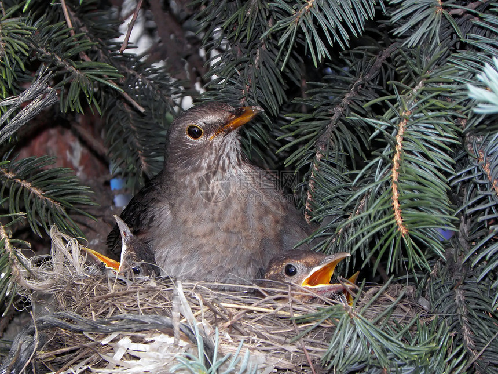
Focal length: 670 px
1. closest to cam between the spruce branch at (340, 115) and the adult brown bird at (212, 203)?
The spruce branch
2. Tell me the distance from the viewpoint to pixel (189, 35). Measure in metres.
Approximately 0.456 metres
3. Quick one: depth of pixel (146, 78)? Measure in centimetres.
Approximately 38.8 centimetres
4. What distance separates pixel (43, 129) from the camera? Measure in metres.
Approximately 0.421 metres
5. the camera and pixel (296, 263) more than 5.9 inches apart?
Yes
